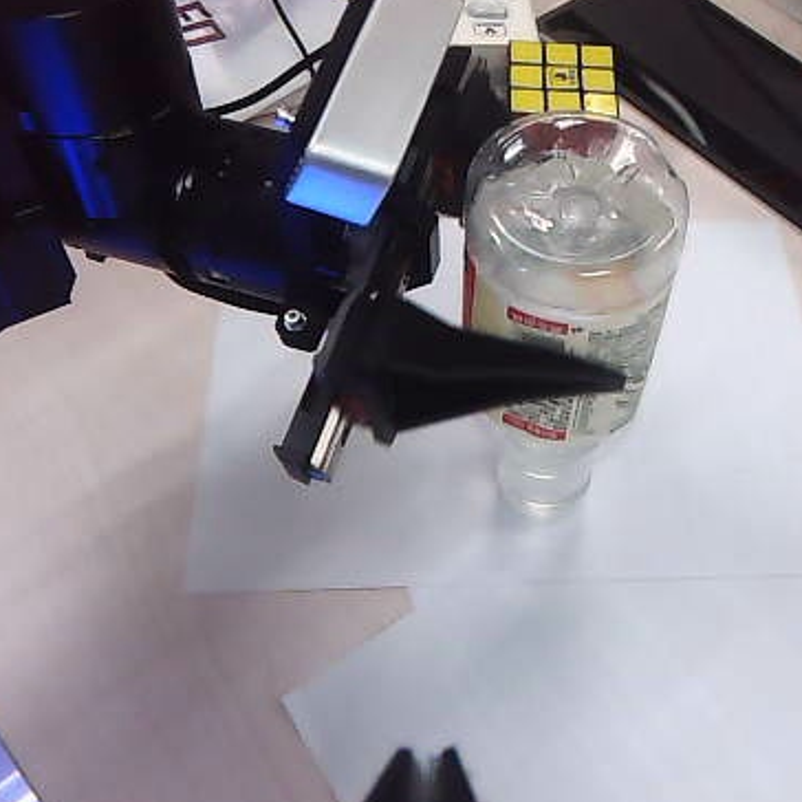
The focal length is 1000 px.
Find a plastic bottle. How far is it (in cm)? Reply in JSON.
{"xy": [576, 201], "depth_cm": 29.0}
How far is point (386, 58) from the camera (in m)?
0.255
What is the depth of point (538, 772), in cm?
38.8
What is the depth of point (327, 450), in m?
0.312
